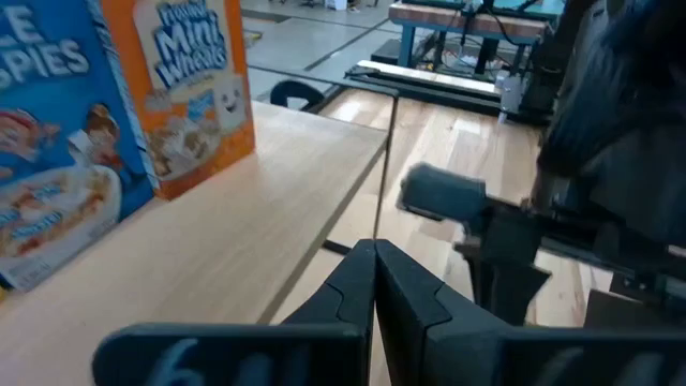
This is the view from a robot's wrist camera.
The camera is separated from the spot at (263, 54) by 3684mm.
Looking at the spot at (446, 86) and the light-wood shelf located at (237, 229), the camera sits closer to the light-wood shelf located at (237, 229).
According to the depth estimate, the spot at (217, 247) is 168mm from the camera.
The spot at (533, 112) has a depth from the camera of 642mm.
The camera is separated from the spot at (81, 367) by 120mm.
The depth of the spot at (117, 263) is 157mm.
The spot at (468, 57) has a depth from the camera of 3034mm.
